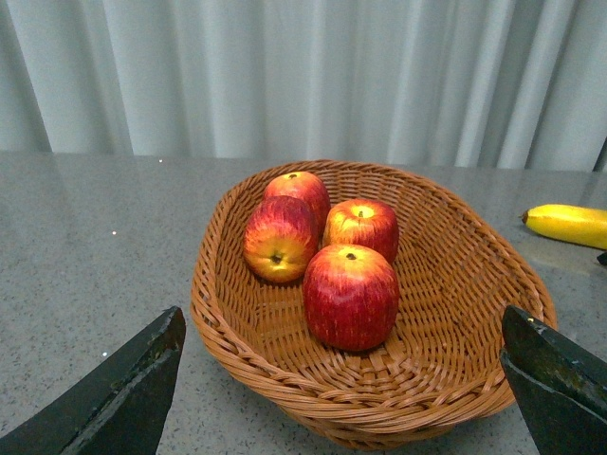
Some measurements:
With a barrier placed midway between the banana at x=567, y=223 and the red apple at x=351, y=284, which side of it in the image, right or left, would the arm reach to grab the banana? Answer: right
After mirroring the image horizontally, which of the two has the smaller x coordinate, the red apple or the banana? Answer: the banana
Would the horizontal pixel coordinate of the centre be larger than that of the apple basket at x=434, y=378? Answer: no
